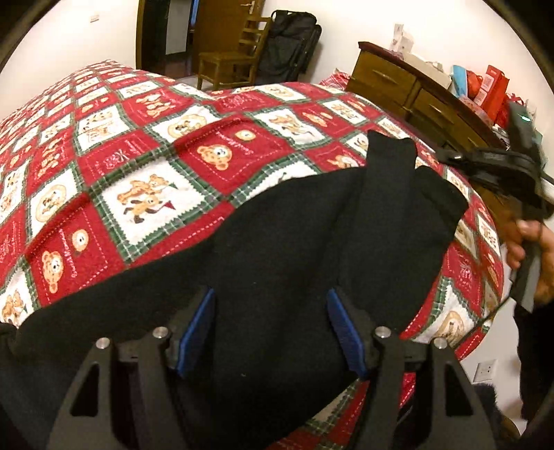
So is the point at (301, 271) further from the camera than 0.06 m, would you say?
Yes
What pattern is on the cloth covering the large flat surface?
It has a patchwork of red and white squares with teddy bears on them.
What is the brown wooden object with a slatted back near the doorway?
It is a wooden chair.
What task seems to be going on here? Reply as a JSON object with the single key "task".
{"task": "spreading out or folding a black garment"}
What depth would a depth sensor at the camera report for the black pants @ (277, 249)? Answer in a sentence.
I'd estimate 0.137 m.
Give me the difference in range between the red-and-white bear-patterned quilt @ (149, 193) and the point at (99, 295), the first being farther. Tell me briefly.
Estimated 0.069 m.
